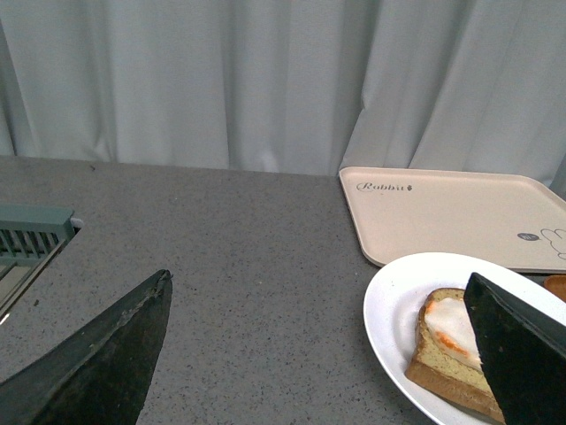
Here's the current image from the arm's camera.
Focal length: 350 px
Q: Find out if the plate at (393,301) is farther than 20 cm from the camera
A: yes
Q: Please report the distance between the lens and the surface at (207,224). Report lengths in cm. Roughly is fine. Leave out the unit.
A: 51
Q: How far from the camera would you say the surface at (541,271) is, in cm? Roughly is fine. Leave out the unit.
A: 46
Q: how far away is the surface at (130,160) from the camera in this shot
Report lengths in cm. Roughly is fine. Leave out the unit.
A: 66
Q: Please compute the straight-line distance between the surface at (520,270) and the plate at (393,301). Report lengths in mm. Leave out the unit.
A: 216
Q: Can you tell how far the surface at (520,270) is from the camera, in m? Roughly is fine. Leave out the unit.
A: 0.46
